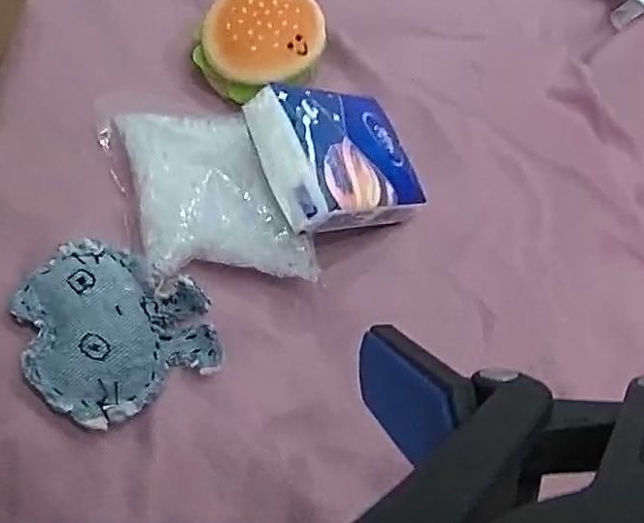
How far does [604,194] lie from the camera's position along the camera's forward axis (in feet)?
1.153

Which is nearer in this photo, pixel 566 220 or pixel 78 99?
pixel 78 99

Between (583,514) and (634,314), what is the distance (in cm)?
27.7

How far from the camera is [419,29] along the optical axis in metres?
0.359

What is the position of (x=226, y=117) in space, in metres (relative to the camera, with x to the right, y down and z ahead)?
(-0.037, -0.056, 0.278)

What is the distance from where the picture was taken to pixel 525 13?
401 mm

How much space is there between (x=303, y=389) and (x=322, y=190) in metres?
0.071

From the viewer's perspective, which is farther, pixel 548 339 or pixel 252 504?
pixel 548 339

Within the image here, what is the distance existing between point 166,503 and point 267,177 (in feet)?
0.383

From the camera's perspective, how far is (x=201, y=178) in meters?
0.260

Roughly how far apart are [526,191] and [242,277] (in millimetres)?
144

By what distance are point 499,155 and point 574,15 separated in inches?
6.12

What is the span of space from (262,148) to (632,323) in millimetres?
193

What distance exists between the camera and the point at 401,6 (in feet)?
1.192

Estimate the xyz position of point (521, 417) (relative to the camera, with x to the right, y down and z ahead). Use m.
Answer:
(0.027, 0.021, 0.093)

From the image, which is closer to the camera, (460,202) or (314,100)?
(314,100)

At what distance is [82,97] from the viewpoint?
279 millimetres

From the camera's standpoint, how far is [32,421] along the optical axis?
0.729 feet

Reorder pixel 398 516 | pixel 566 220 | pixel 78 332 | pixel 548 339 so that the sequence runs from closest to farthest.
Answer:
pixel 398 516 < pixel 78 332 < pixel 548 339 < pixel 566 220

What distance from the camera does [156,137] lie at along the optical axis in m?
0.270

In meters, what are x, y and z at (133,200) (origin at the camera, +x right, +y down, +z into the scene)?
(-0.071, -0.023, 0.266)

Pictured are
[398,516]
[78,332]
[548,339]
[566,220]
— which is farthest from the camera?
[566,220]

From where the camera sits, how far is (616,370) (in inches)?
11.86
